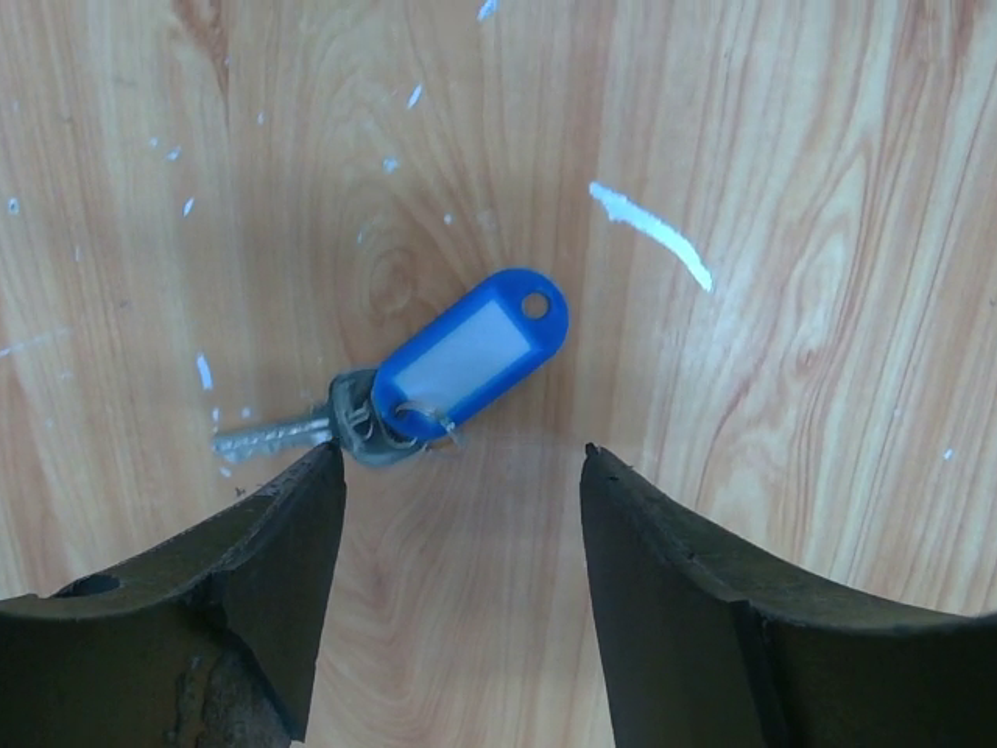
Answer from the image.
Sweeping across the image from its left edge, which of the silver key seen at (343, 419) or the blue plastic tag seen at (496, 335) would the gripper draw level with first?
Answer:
The silver key
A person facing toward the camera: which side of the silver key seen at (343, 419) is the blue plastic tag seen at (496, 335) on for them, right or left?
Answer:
Left
